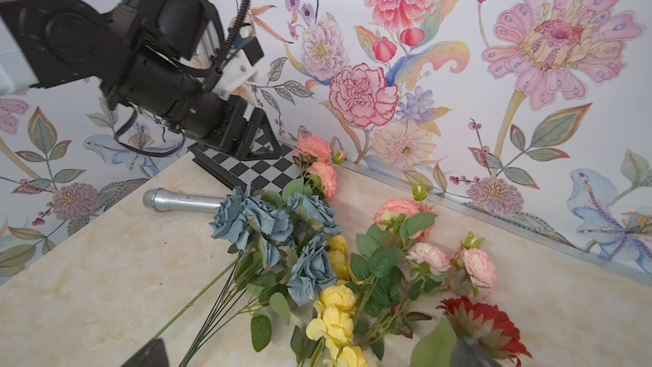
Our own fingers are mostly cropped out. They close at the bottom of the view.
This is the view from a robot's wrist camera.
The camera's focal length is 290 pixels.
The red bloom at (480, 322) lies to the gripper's right.
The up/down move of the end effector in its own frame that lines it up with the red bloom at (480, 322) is 207 millimetres down.
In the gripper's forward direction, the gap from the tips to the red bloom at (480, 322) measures 196 millimetres.
